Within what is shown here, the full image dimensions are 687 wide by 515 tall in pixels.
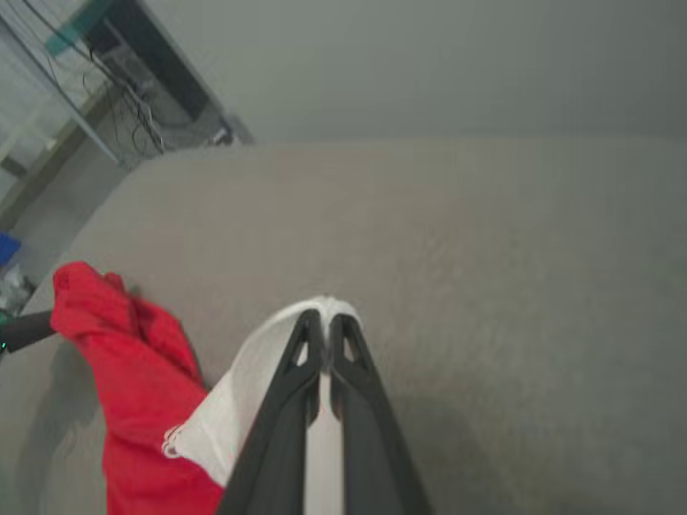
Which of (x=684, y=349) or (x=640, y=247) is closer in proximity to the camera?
(x=684, y=349)

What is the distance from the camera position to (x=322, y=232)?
0.247m

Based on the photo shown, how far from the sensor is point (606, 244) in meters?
0.188

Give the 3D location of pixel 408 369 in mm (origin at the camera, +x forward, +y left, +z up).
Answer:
(189, -34, -59)

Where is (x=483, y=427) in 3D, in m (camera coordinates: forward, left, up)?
(0.168, -0.065, -0.079)

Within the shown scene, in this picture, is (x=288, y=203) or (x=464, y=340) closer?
(x=464, y=340)

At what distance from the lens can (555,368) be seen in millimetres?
170

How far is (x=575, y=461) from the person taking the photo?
153 millimetres

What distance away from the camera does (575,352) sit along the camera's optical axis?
6.69 inches

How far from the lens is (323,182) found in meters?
0.271

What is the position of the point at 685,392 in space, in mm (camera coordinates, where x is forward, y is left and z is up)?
(152, -144, -57)

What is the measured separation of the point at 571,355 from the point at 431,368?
6.4cm

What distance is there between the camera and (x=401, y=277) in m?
0.213

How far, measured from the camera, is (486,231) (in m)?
0.210

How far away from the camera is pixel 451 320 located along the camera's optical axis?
0.193 m

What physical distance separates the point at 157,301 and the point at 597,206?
31.4cm

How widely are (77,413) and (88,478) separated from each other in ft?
0.174

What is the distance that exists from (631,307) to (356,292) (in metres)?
0.136

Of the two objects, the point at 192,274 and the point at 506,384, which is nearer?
the point at 506,384

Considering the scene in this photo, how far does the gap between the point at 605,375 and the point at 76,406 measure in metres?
0.365

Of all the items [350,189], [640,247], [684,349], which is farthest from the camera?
[350,189]

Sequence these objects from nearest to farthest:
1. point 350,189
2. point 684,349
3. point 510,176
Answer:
point 684,349 < point 510,176 < point 350,189

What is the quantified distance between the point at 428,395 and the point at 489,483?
44 millimetres
